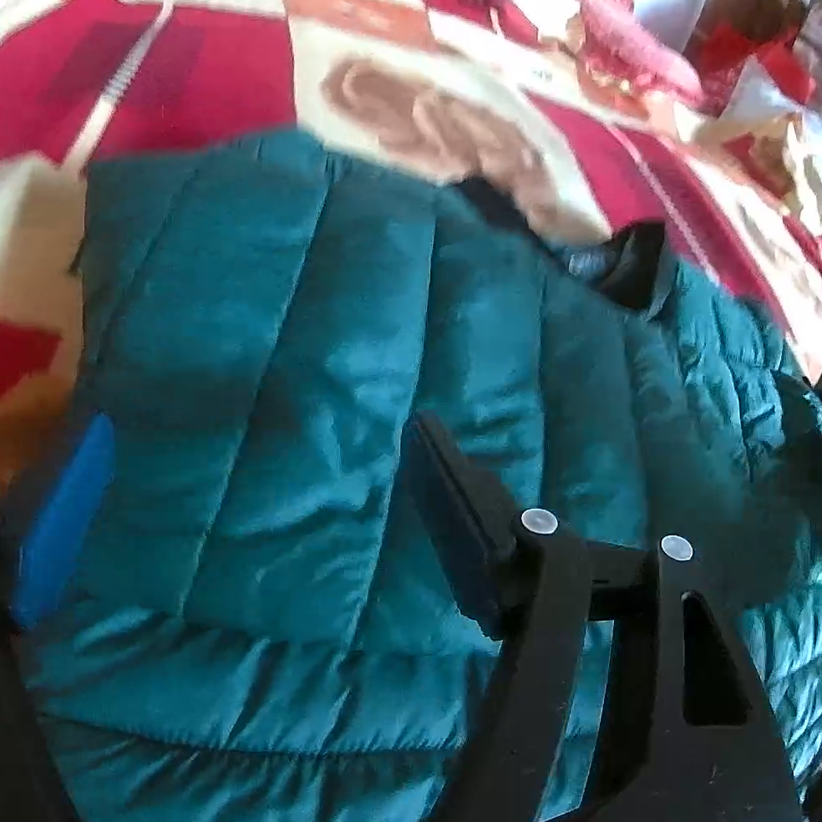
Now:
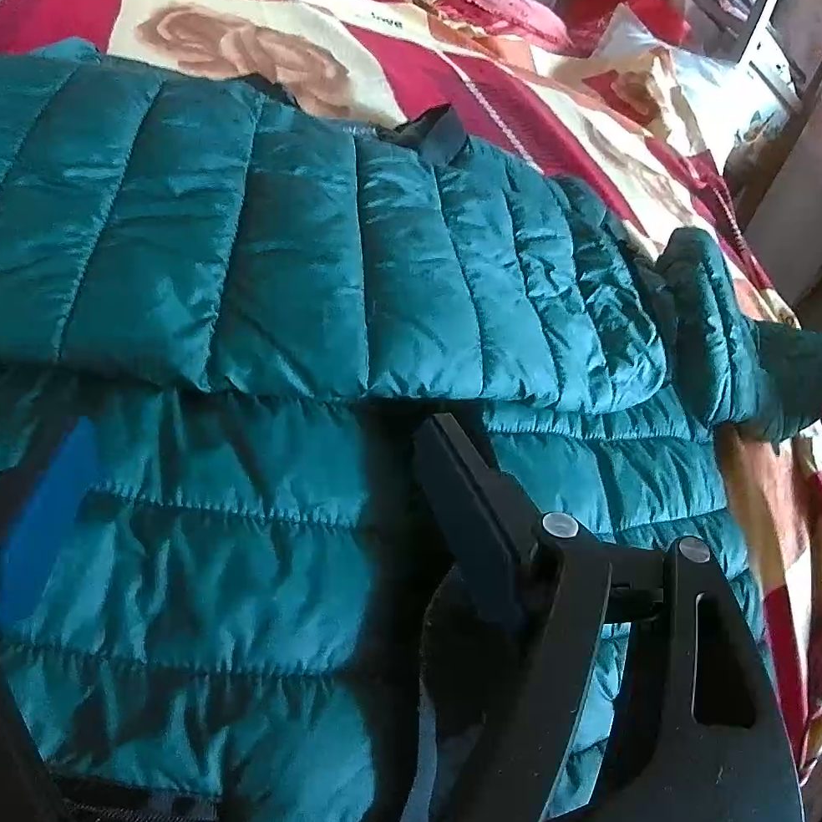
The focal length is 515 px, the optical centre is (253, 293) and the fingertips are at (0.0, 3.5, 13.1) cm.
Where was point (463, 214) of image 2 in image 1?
[700, 400]
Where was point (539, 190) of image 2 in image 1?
[743, 338]
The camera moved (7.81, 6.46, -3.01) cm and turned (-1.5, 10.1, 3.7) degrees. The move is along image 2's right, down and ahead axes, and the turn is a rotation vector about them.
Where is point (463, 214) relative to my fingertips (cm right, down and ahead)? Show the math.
In image 1: (700, 400)
Lens distortion: too large to triangulate
Depth by eye ~ 22.9 cm
Right of the camera ~ 10.0 cm
Down from the camera ~ -3.8 cm
Offset = (right, down, depth) - fingertips = (10.0, -3.8, 22.9) - (0.0, 3.5, 13.1) = (10.0, -7.3, 9.8) cm
Between the fingers? no
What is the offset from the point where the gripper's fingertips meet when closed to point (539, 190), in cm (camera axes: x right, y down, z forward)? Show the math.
In image 1: (743, 338)
Lens distortion: too large to triangulate
Depth by eye ~ 29.3 cm
Right of the camera ~ 18.5 cm
Down from the camera ~ -6.7 cm
Offset = (right, down, depth) - fingertips = (18.5, -6.7, 29.3) - (0.0, 3.5, 13.1) = (18.5, -10.2, 16.2) cm
Between the fingers? no
